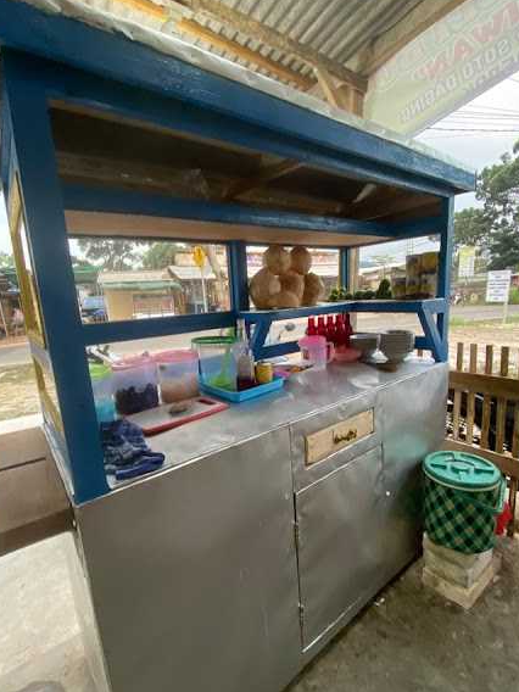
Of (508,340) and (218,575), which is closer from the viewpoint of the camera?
(218,575)

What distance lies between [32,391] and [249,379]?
602 centimetres

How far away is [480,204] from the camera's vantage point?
1147 cm

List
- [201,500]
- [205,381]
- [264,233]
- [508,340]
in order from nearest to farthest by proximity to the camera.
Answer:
1. [201,500]
2. [205,381]
3. [264,233]
4. [508,340]

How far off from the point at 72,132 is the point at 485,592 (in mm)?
2752

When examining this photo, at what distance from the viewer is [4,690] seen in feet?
4.33

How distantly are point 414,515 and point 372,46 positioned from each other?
117 inches

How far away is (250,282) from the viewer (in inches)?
70.9

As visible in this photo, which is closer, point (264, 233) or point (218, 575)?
point (218, 575)

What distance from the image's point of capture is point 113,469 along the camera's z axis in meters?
0.86

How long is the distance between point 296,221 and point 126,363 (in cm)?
104

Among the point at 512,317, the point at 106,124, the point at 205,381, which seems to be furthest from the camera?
the point at 512,317

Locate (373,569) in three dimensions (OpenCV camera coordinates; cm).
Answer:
(55, 109, 155)

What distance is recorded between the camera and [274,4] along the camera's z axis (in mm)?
1924

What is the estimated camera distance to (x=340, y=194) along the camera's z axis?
6.57 ft

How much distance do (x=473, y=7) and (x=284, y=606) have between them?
9.79ft

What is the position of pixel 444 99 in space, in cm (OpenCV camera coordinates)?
(110, -146, 204)

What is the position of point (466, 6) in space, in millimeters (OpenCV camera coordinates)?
(1098, -1796, 1839)

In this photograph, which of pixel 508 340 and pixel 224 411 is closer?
pixel 224 411

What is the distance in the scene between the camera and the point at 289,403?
1302mm

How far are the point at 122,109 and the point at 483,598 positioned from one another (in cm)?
249

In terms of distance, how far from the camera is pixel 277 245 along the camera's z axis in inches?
76.2

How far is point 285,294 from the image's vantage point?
5.75 ft
